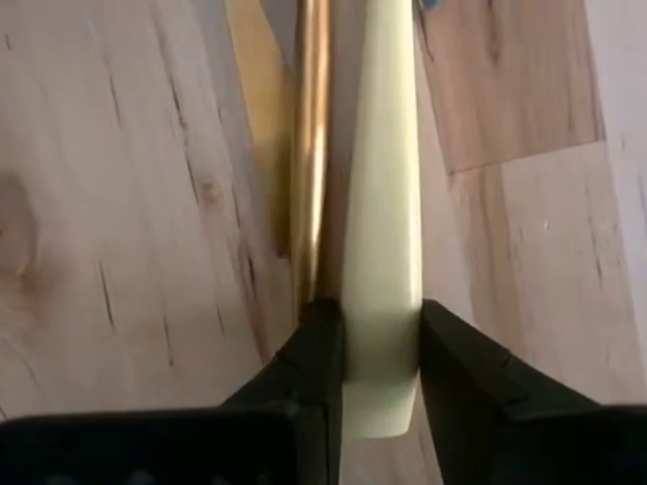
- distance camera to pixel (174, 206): 102 mm
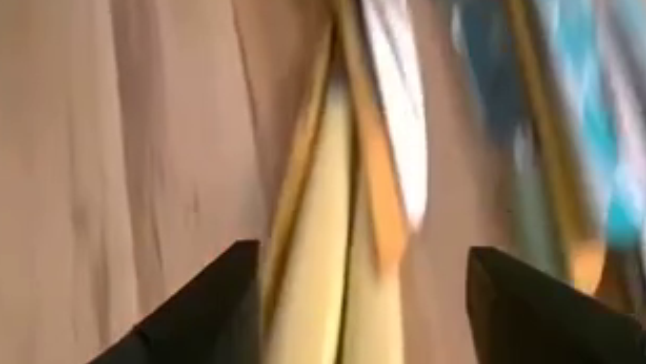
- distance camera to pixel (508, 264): 98 mm
